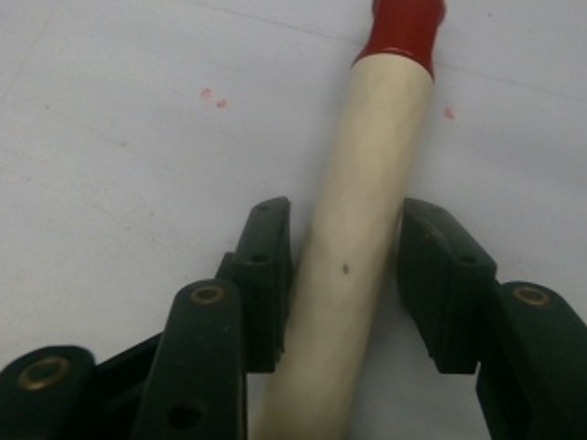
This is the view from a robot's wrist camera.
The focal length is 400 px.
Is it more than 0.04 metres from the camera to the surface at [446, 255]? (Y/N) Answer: Y
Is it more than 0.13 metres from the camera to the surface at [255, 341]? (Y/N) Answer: N
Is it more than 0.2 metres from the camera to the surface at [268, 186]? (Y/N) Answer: N
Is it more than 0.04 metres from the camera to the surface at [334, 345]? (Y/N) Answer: Y
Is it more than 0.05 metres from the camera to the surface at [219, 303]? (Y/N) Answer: Y
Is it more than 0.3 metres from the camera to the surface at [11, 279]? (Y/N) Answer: N
